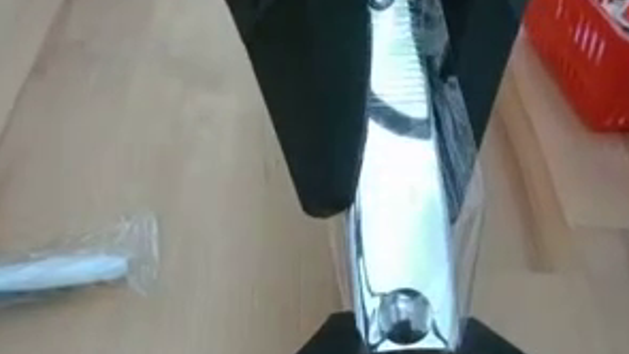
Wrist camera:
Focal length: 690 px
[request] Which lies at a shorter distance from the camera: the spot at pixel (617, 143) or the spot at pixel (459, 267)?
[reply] the spot at pixel (459, 267)
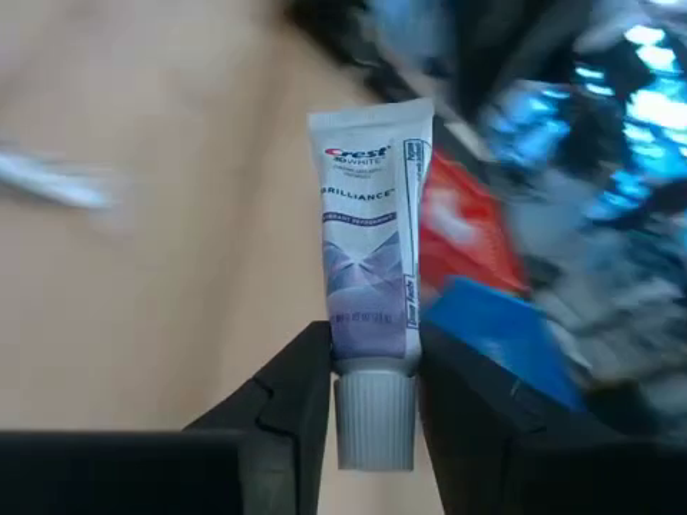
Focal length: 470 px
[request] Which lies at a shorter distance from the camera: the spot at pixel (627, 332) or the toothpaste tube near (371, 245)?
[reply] the toothpaste tube near (371, 245)
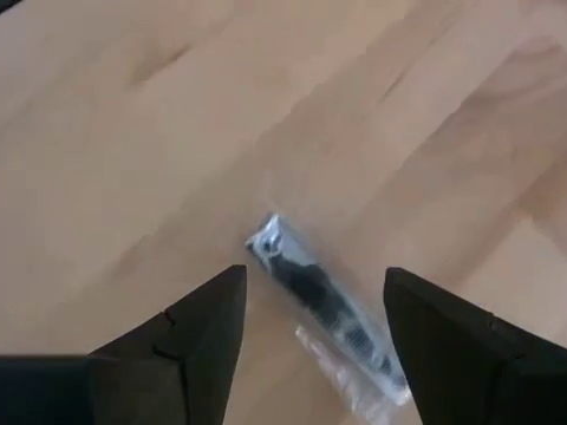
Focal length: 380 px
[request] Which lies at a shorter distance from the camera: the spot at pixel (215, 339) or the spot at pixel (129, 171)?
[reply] the spot at pixel (215, 339)
